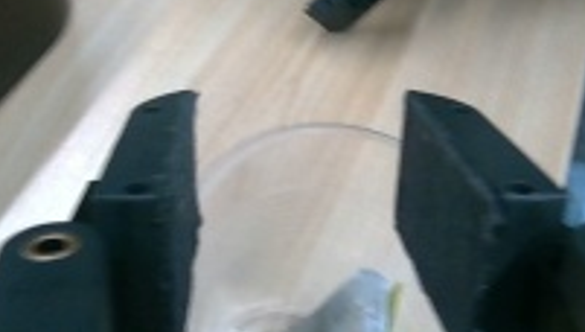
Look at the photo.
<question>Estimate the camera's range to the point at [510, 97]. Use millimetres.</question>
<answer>~290 mm.</answer>
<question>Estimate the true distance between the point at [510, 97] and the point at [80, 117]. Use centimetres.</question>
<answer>~18.8 cm.</answer>
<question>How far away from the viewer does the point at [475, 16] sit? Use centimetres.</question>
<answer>~31.7 cm.</answer>
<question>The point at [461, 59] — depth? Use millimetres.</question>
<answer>~300 mm.</answer>
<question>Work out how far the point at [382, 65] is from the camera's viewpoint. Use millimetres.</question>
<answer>~291 mm.</answer>
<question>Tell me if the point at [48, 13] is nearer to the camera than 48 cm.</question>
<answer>Yes.</answer>
